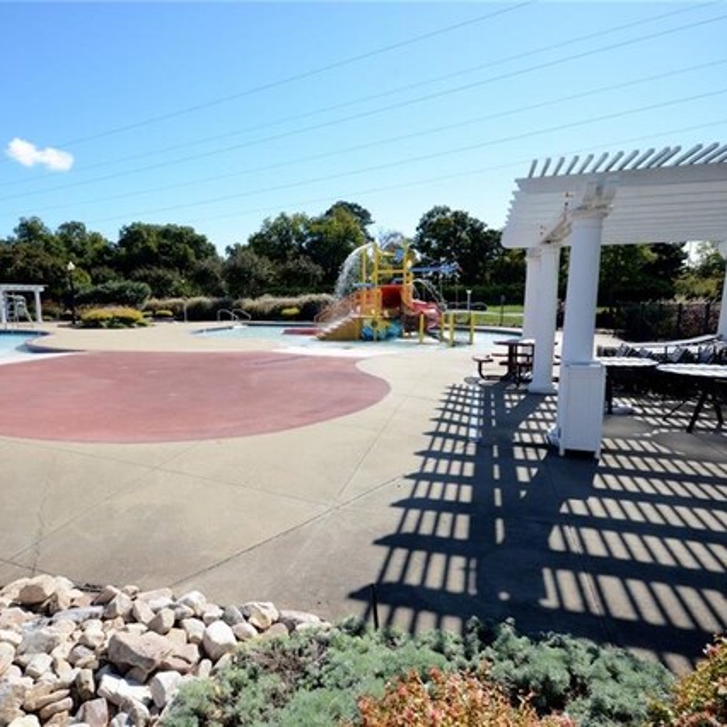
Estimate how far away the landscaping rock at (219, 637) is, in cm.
247.5
